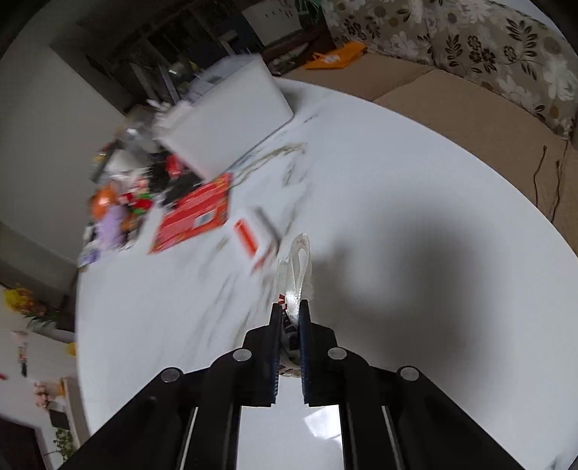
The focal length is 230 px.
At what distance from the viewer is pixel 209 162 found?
293 mm

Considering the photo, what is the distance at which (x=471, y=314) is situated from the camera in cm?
11.8

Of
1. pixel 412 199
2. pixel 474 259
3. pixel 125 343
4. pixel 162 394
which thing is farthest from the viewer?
pixel 125 343

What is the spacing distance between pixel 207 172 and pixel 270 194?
0.114 metres

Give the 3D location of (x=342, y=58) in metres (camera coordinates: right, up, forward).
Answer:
(0.314, 1.062, 1.068)

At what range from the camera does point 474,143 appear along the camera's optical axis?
1.802ft

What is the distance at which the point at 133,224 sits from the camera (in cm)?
38.1

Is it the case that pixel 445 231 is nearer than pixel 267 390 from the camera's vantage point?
No

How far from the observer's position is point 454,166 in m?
0.172

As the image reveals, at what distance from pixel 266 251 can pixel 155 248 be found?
0.205 metres

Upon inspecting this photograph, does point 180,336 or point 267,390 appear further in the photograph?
point 180,336

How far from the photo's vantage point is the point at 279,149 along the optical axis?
0.938 ft

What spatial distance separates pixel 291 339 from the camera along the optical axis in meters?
0.101

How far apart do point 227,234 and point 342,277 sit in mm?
140

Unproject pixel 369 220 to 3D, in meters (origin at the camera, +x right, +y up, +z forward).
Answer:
(0.068, 0.013, 0.188)

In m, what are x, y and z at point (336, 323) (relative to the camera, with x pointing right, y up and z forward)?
(0.035, -0.065, 0.161)

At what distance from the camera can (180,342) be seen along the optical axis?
0.704 feet

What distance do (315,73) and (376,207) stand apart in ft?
4.416

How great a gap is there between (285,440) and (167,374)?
5.42 inches

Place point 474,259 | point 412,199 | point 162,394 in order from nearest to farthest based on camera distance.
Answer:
point 162,394 → point 474,259 → point 412,199

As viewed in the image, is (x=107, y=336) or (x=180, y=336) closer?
(x=180, y=336)

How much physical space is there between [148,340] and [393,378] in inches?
11.53

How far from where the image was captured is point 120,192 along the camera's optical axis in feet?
1.429
